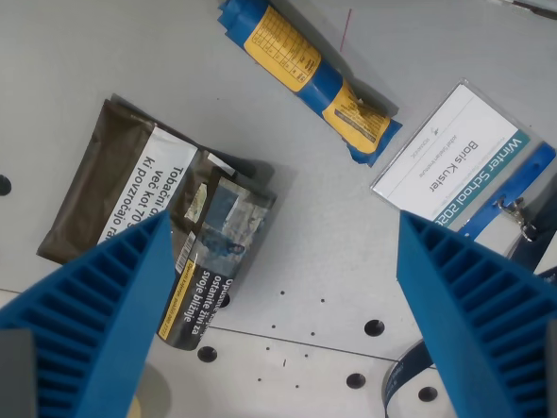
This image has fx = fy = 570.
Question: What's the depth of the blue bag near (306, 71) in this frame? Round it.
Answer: Maybe 39 cm.

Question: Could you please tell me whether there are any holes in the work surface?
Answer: Yes, there are several round dark holes in the surface.

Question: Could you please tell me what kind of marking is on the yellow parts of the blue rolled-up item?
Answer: The yellow parts have small dark printed text on them.

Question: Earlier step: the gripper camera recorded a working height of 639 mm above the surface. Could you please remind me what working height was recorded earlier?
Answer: 639 mm

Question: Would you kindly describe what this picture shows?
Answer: Two blue gripper fingers reach over a grey surface with dark tobacco packaging, a blue and yellow rolled-up item, and a white name badge on a dark blue lanyard.

